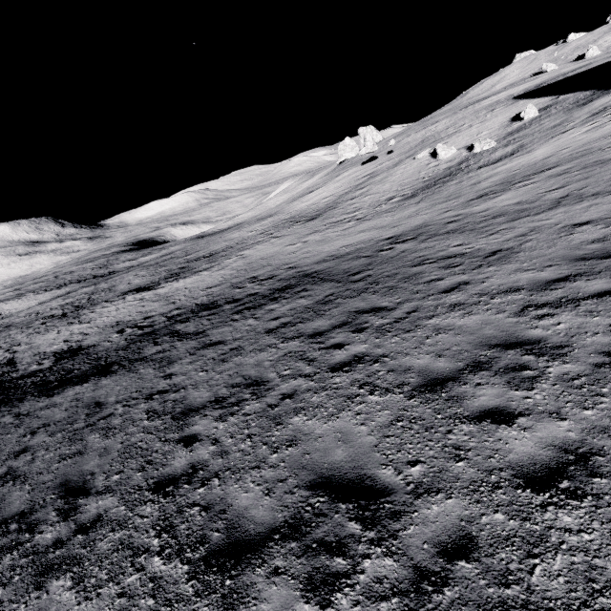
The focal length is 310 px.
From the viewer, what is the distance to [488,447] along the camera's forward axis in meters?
4.17

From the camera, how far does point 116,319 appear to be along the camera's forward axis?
22359mm

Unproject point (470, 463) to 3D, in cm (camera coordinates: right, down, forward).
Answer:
(219, 210, 405)

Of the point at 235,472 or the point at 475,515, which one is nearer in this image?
the point at 475,515

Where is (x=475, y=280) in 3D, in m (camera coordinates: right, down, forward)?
(4.85, -0.72, 8.69)

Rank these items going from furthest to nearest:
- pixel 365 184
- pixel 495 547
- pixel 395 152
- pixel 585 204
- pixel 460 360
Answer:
1. pixel 395 152
2. pixel 365 184
3. pixel 585 204
4. pixel 460 360
5. pixel 495 547

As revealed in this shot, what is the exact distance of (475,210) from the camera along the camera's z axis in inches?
576

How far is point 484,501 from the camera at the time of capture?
11.8ft

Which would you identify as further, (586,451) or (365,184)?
(365,184)

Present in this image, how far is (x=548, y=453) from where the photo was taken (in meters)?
3.83

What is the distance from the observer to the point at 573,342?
535cm

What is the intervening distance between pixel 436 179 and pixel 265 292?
18.4 meters

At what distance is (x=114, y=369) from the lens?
12.4 meters

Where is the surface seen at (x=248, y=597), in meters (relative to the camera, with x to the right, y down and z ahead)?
(-0.65, 3.34, 3.50)

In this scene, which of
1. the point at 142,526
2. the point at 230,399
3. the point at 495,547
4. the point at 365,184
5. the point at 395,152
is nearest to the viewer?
the point at 495,547

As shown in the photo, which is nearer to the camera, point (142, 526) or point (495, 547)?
point (495, 547)

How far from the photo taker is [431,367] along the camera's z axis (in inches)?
239

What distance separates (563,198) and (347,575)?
47.2 feet

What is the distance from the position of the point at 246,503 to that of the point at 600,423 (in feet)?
16.4

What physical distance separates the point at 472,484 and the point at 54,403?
13.4 meters

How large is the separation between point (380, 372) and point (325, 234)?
19736 mm

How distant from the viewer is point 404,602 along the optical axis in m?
3.02

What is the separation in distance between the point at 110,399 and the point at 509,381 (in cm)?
1091
